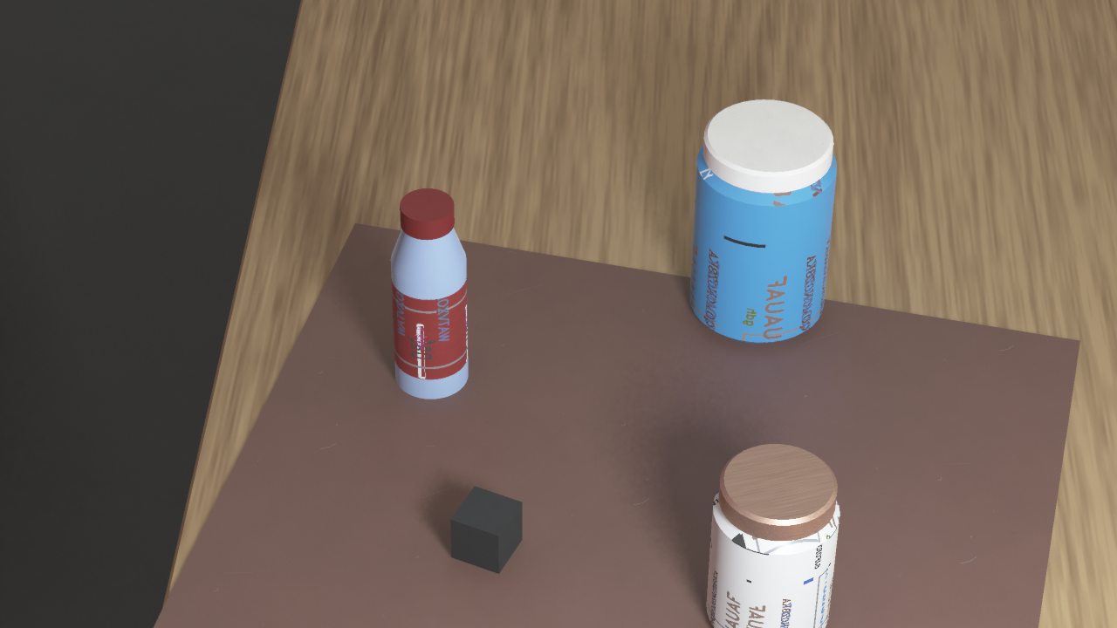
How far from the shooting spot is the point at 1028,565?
4.640ft

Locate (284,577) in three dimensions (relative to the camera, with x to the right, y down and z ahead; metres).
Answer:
(-0.146, 0.141, 1.402)

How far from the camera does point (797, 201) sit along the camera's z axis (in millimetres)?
1482

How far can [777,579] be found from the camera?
1.32 meters

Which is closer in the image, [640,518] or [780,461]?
[780,461]

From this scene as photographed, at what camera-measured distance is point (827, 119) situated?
5.671ft

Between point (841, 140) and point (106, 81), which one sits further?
point (106, 81)

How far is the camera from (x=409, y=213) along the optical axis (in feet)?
4.73

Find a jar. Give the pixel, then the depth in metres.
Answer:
(762, 221), 1.486 metres

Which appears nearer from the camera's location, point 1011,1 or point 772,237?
point 772,237

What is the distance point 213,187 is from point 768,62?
101.1 centimetres

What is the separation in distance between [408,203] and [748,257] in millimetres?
202

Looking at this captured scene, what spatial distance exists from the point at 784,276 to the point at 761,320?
0.03 metres

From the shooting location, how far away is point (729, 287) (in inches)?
60.00

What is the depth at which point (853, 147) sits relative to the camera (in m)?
1.71

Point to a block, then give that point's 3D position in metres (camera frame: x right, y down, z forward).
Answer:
[486,529], at (-0.038, 0.114, 1.391)

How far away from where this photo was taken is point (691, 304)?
1568mm

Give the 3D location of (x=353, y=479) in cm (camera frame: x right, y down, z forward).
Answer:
(-11.4, 9.2, 146.1)

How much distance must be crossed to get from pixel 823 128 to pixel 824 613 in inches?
11.76
